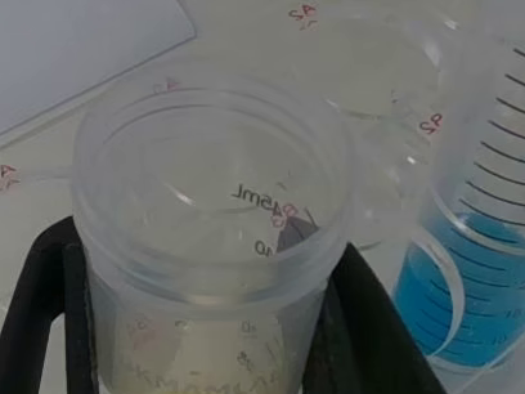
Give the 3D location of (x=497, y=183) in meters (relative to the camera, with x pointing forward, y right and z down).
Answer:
(0.143, 0.037, -0.002)

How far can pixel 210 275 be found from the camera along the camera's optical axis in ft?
0.315

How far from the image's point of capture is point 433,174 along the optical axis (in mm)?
158

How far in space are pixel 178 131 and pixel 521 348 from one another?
5.81 inches

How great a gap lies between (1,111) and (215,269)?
0.550 feet

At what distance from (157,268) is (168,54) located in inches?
7.12

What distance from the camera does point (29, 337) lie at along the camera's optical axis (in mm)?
100

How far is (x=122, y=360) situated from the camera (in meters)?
0.108

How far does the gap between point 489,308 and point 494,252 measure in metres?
0.017

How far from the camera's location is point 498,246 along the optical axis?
5.98 inches

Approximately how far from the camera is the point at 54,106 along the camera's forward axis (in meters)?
0.248

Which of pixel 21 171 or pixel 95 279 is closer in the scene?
pixel 95 279

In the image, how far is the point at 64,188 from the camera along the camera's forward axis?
0.231m

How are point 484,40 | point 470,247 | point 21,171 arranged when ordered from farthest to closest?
point 21,171 → point 470,247 → point 484,40

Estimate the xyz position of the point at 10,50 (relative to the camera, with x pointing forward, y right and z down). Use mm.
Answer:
(257, -79, -46)

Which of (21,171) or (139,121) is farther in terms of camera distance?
(21,171)

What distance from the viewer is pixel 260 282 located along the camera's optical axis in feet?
0.320

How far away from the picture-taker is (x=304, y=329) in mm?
109

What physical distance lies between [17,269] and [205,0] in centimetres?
11.9

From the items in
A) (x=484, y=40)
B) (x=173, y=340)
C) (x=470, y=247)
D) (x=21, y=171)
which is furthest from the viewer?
(x=21, y=171)

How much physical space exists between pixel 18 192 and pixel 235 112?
0.130m

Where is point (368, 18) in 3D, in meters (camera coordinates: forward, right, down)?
(0.292, 0.034, -0.059)

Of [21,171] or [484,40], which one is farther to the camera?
[21,171]
